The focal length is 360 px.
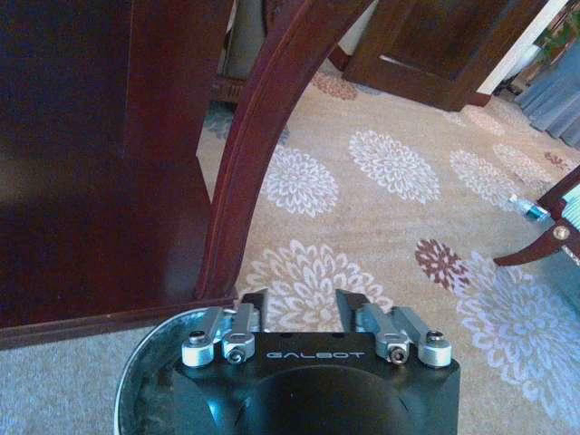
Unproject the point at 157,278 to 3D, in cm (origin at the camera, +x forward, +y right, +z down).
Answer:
(69.8, -25.4, 11.6)

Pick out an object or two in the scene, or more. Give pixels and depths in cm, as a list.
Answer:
- curved table leg (264,136): 50.3 cm

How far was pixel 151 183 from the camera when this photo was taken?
0.838 metres

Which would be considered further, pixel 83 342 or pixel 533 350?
pixel 533 350

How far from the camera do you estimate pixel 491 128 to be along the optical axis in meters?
2.315

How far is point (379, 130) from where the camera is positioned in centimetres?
168.0

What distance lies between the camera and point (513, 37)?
1.918m

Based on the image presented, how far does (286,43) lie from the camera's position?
380 millimetres

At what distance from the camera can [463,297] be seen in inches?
44.05

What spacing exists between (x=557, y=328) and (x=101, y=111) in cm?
151.1

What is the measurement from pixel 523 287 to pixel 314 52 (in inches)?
50.28

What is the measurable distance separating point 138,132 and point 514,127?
2.643 meters

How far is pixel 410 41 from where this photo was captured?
1.827 m

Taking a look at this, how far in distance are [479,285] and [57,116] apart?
1.296 meters

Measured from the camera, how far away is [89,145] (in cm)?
81.2

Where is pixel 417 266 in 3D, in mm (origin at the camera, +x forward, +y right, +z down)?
(1134, 421, 151)

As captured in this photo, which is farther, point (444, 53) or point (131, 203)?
point (444, 53)

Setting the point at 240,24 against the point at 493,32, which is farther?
the point at 493,32
